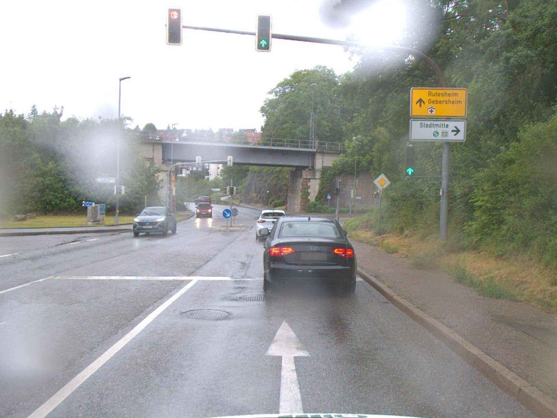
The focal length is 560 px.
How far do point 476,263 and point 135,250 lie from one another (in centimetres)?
1214

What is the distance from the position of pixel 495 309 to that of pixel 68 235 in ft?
84.9

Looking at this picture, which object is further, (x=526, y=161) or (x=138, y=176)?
(x=138, y=176)

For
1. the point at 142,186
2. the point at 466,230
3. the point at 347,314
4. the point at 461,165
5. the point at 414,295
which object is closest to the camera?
the point at 347,314

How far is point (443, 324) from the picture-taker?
708 cm

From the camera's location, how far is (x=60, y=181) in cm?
5515

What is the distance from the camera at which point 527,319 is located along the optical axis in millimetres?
7602

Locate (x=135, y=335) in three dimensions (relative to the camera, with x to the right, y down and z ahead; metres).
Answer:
(-1.73, 1.47, 6.87)

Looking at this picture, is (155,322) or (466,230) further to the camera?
(466,230)

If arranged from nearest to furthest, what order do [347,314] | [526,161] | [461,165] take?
1. [347,314]
2. [526,161]
3. [461,165]

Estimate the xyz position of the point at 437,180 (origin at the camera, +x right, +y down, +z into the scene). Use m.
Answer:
(5.58, -0.96, 19.55)

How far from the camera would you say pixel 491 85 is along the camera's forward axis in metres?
18.7

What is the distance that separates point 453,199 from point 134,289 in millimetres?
11182

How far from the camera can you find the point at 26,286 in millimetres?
11150

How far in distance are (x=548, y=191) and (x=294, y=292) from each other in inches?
228

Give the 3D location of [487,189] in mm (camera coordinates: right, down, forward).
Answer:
(5620, -490, 14956)

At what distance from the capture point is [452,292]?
32.7 ft

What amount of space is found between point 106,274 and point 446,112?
10.0 meters

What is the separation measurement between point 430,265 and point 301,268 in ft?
22.2

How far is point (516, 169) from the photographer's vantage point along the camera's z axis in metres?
13.6

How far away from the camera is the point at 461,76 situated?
21.1m

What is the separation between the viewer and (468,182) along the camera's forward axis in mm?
16483

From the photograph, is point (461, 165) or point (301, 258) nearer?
point (301, 258)
